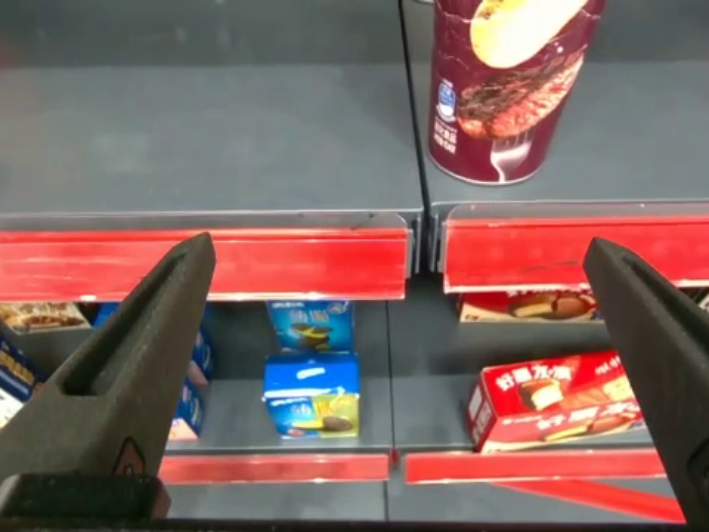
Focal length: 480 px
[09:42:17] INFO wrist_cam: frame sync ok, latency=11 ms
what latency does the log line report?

the log line reports a latency of 11 ms.

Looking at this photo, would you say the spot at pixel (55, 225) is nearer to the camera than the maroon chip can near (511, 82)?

no

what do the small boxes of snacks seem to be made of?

they look like they're made of thin printed cardboard.

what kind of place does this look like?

it looks like store-style shelving with grey shelves and red edge strips.

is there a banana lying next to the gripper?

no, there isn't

